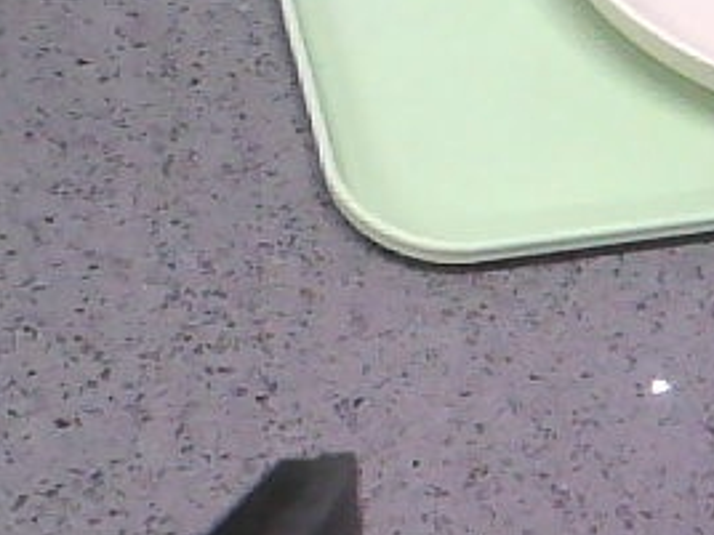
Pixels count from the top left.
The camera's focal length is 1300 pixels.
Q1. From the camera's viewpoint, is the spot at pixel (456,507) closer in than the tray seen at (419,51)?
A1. yep

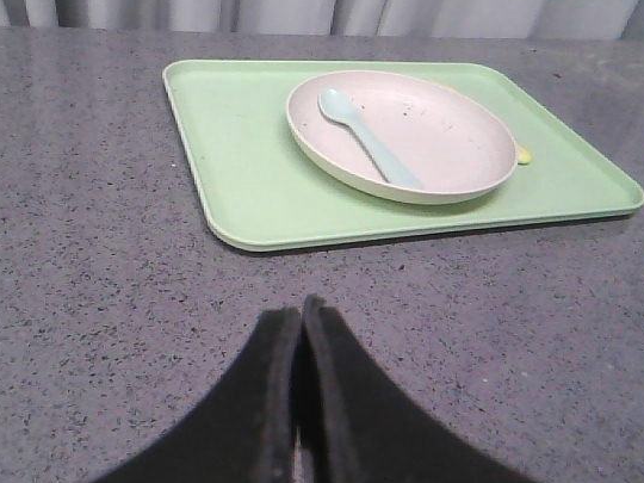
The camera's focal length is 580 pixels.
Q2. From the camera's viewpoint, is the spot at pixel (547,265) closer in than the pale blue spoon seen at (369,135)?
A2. yep

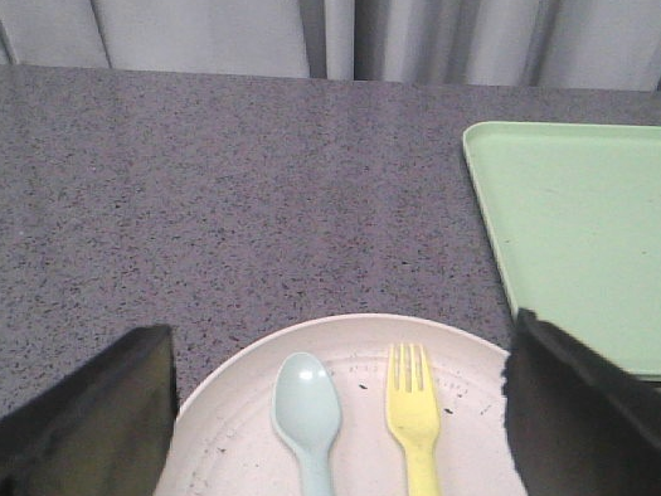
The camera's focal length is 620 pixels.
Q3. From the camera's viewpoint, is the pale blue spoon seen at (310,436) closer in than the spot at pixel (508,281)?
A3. yep

